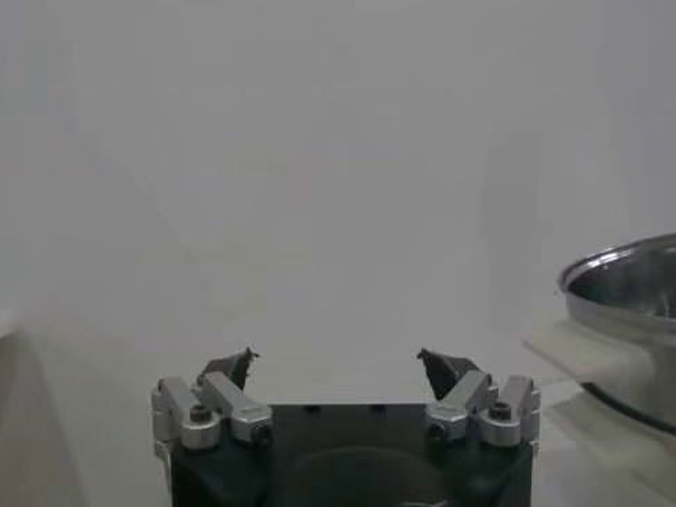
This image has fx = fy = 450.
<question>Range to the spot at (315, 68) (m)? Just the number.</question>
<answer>0.59</answer>
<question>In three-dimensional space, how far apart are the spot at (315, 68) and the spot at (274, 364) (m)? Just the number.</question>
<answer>0.42</answer>
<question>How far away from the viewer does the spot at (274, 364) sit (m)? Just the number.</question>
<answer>0.66</answer>
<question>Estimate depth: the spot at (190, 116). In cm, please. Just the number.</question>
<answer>60</answer>
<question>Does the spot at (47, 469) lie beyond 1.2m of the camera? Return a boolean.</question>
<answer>false</answer>
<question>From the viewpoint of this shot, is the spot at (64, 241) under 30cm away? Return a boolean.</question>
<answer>false</answer>
